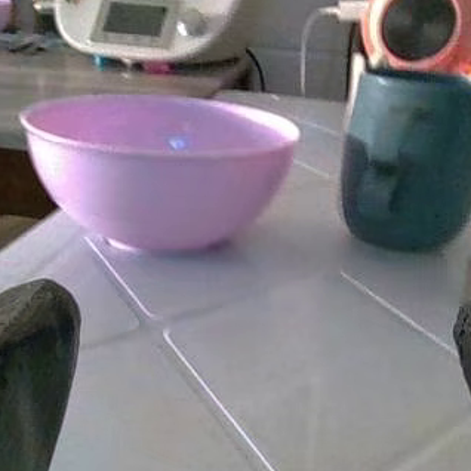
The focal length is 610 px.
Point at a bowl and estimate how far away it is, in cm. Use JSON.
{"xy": [160, 174], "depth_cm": 25.4}
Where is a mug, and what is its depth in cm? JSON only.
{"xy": [421, 128], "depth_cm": 29.0}
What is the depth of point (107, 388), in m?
0.205
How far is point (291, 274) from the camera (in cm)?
29.1
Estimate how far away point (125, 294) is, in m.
0.263
